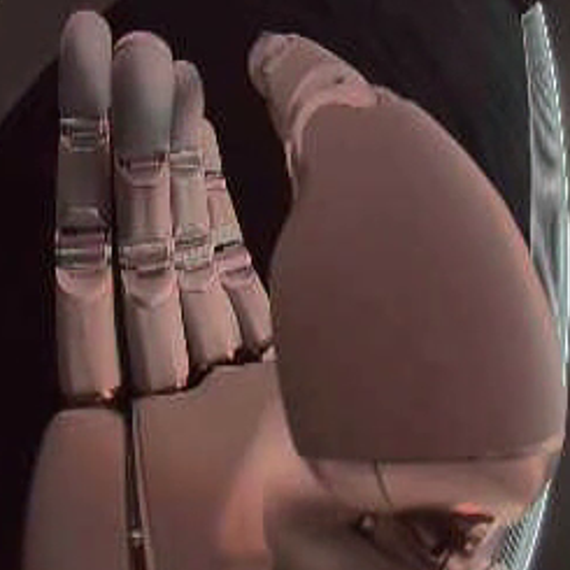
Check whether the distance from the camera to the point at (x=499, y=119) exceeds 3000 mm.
No.
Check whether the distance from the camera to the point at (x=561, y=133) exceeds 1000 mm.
Yes.
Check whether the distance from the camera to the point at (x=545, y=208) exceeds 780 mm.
Yes.
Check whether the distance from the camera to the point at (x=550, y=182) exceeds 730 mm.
Yes.
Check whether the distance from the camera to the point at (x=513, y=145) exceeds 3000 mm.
No.
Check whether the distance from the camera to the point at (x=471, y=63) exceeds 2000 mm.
No.
